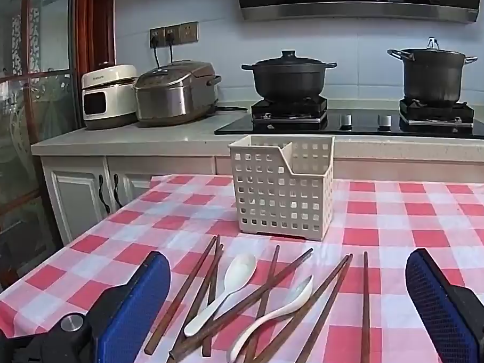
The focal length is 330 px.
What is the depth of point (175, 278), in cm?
41.2
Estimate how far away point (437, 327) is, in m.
0.09
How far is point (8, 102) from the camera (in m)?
0.98
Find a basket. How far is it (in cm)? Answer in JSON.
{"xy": [281, 175], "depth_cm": 48.1}
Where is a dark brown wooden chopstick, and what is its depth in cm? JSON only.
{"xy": [216, 324], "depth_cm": 31.6}
